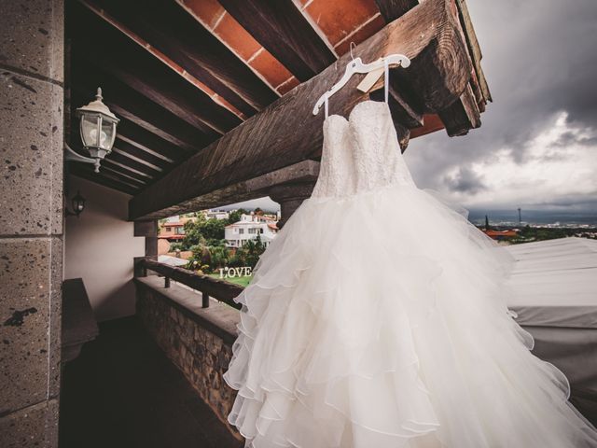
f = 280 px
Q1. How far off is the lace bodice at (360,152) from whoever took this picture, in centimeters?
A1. 93.2 cm

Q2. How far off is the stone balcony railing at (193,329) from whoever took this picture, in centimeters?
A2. 231.3 cm

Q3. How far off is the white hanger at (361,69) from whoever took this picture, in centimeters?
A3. 97.0 cm

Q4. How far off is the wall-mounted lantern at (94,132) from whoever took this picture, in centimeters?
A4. 159.1 cm

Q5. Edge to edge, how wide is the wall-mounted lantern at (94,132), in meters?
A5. 0.210 m

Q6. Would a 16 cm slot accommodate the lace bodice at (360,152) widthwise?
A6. no

